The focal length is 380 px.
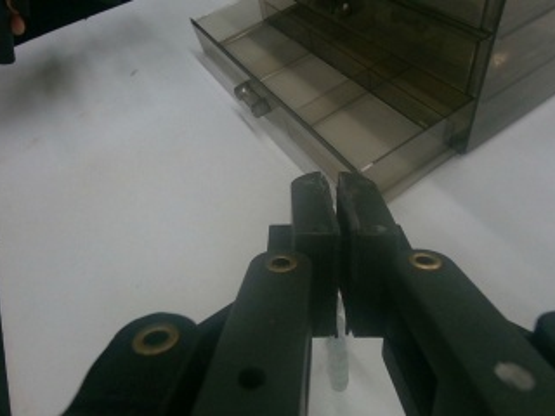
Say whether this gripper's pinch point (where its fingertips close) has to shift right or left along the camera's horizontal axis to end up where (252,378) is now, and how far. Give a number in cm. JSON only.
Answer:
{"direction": "left", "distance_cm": 2.0}

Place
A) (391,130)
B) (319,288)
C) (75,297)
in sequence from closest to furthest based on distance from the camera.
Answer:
(319,288), (75,297), (391,130)

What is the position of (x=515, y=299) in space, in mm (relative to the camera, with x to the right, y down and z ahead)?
(104, 40, 157)

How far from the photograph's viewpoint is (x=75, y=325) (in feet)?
0.650

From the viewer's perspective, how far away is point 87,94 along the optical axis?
332 millimetres

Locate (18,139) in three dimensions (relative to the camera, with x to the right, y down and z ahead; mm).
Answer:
(-203, -54, 310)

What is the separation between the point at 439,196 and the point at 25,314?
23.0 cm

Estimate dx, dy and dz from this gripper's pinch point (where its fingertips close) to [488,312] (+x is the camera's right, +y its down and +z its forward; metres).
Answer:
(0.017, 0.010, -0.055)

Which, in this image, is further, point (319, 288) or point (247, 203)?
point (247, 203)

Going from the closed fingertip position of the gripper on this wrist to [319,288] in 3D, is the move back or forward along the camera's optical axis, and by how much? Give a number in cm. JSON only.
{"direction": "back", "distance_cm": 3.0}

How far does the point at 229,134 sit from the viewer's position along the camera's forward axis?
0.861 ft

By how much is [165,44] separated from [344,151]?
232 millimetres

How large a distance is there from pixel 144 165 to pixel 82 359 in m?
0.126

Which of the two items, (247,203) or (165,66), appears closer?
(247,203)

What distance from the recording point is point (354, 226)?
77 millimetres

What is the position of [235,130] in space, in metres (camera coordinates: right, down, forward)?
(-0.029, -0.053, 0.264)

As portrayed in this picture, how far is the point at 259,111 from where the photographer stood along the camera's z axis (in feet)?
0.805

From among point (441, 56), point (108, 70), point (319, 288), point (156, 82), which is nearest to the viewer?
point (319, 288)

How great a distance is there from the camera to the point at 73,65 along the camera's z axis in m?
0.370

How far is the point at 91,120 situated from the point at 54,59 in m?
0.130

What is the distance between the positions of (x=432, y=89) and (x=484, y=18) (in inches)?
2.05

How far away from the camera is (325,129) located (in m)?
0.242

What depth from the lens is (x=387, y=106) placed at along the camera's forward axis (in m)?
0.241

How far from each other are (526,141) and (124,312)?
0.238 m

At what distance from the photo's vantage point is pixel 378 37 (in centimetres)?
22.0

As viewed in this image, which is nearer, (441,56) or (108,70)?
(441,56)

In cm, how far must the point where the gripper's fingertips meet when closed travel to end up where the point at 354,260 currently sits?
3.5
